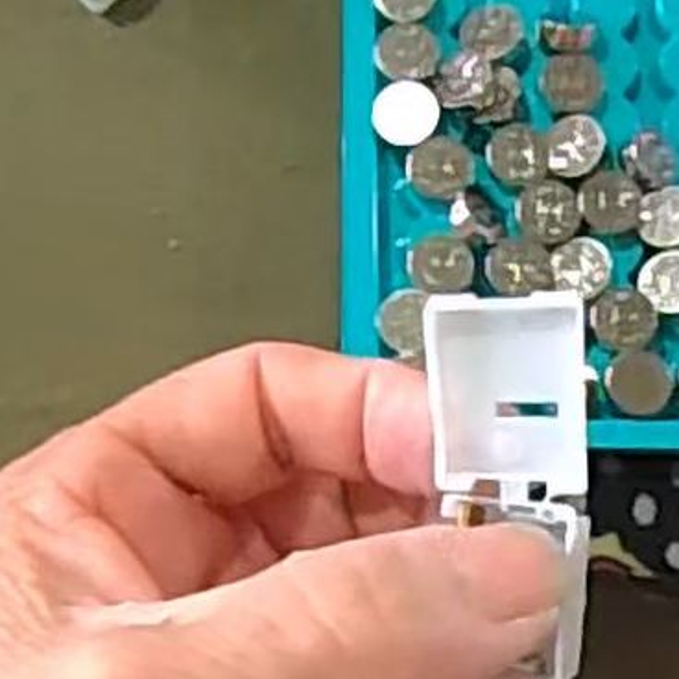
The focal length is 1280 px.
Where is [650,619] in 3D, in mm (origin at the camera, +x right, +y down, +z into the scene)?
(58, 52, 242)

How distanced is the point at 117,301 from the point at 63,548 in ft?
0.278

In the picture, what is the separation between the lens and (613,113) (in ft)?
0.790

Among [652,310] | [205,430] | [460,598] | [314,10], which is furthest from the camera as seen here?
[314,10]

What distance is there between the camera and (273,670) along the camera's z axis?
5.66 inches

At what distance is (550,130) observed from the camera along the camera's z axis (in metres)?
0.236

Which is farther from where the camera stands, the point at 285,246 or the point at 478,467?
the point at 285,246

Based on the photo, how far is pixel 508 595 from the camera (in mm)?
159

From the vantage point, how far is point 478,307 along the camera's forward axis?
0.162m

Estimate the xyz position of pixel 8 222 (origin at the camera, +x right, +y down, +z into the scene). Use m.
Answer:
(-0.064, -0.023, 0.245)

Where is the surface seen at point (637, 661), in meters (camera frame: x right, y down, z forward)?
(0.055, 0.060, 0.241)

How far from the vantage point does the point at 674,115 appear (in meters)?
0.245

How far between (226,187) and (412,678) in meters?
0.125

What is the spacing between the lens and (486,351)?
16.5 centimetres

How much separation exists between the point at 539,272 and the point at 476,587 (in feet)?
0.285

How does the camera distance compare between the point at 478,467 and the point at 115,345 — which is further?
the point at 115,345

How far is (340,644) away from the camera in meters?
0.146

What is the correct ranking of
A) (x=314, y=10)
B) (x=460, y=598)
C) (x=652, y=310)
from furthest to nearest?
(x=314, y=10) → (x=652, y=310) → (x=460, y=598)

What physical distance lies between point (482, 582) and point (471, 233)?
0.287ft

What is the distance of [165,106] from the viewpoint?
252 millimetres

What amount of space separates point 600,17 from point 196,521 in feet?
0.414

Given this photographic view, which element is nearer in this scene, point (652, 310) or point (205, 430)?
point (205, 430)

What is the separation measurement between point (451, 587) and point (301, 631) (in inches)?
0.82
